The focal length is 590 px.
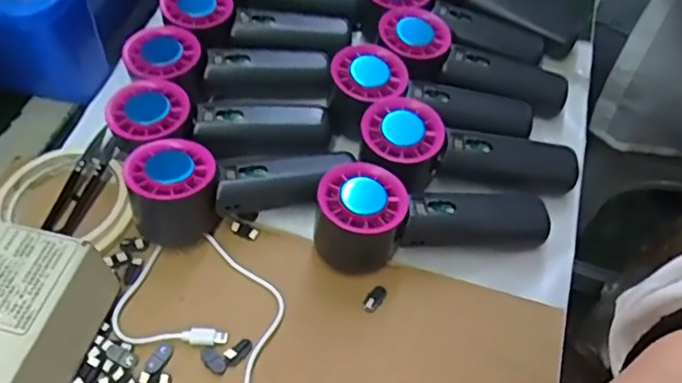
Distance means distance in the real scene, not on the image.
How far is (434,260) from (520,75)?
173 millimetres

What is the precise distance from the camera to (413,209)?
0.39m

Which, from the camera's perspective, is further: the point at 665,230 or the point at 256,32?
the point at 665,230

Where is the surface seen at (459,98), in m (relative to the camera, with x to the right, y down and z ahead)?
(0.089, -0.070, 0.450)

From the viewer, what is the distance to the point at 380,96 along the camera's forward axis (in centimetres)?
42.9

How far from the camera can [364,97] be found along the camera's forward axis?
0.43m

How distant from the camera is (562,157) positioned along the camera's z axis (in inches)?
16.93

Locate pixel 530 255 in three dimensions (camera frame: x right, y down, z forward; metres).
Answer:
(0.131, 0.044, 0.412)

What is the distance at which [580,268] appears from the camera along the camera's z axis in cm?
102.1

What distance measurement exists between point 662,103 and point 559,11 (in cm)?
23.0

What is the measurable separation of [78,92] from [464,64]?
12.29 inches

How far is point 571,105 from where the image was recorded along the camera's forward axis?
0.50m

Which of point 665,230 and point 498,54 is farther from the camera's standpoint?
point 665,230

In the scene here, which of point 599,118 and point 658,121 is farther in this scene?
point 599,118

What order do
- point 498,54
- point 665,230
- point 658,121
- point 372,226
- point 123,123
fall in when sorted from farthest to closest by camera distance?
point 665,230 → point 658,121 → point 498,54 → point 123,123 → point 372,226

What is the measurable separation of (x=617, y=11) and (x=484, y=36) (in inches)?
20.56

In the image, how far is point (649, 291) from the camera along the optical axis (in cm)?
30.5

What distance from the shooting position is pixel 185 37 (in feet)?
1.51

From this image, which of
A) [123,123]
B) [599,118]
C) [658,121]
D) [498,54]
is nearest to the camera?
[123,123]

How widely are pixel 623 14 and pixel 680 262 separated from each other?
2.344ft

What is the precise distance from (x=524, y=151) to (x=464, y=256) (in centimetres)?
9.2

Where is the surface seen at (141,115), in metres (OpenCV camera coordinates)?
(-0.143, -0.054, 0.426)

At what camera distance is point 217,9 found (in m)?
0.48
